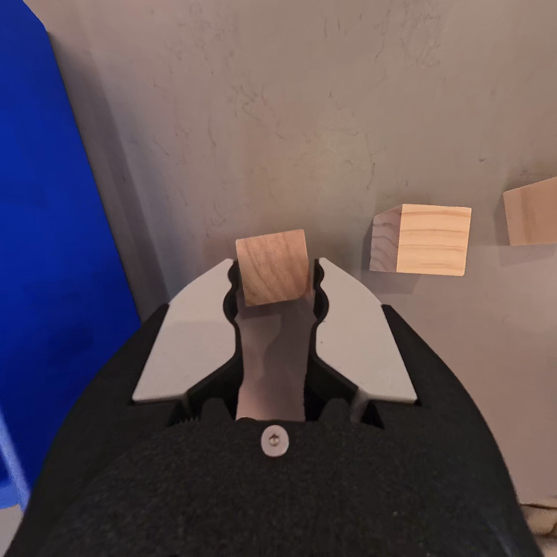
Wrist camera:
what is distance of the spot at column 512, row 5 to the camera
Its depth is about 15.8cm.
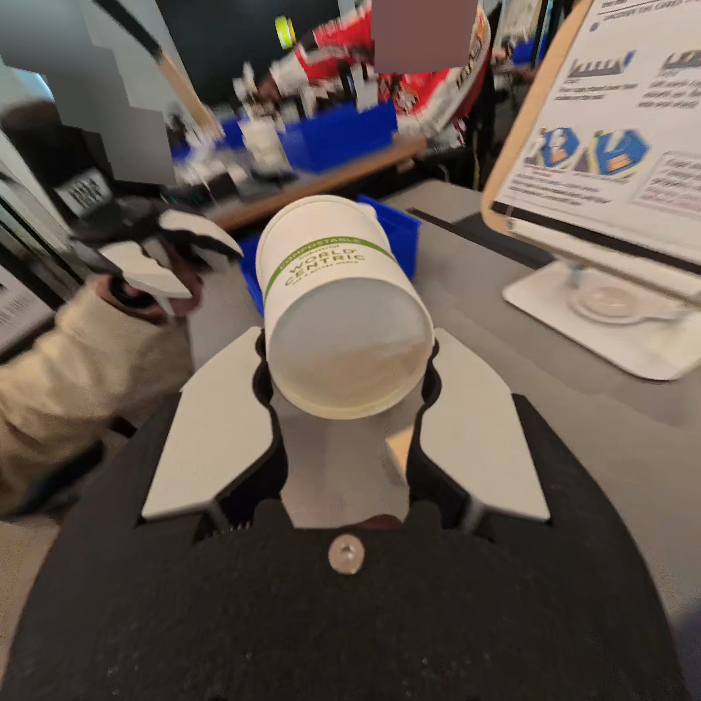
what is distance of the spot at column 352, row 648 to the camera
Its depth is about 4.0cm.
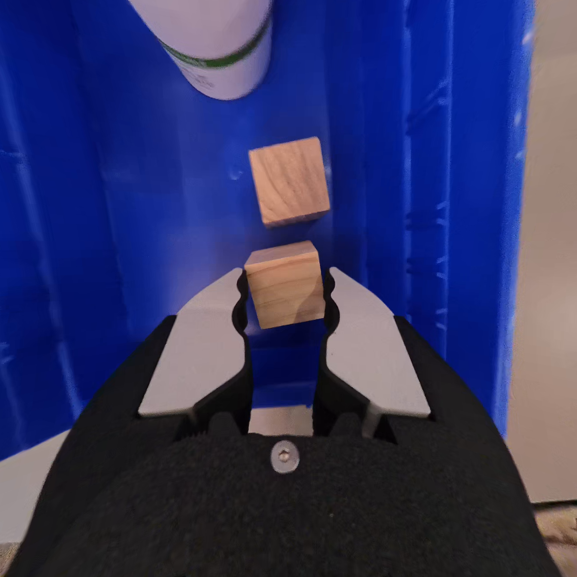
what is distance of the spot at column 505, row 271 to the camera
Its depth is about 8.2cm.
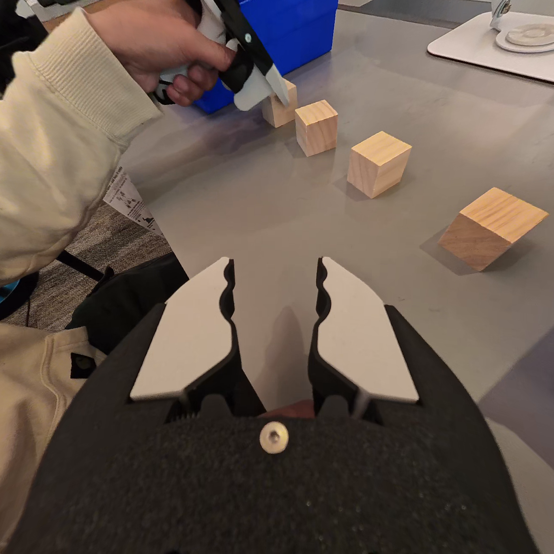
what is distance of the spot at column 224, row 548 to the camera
Its depth is about 3.6cm.
